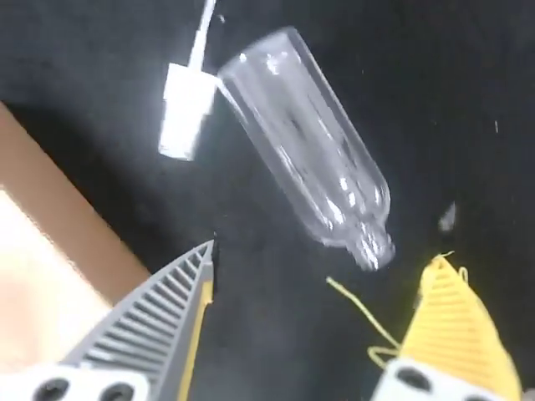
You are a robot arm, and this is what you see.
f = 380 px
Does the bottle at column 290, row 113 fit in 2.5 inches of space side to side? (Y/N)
Y
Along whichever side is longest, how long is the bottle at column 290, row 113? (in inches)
close to 5.2 inches
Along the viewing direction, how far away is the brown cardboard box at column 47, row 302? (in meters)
The brown cardboard box at column 47, row 302 sits about 0.222 meters away.
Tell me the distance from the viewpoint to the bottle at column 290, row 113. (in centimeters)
Roughly 19.5 centimeters.
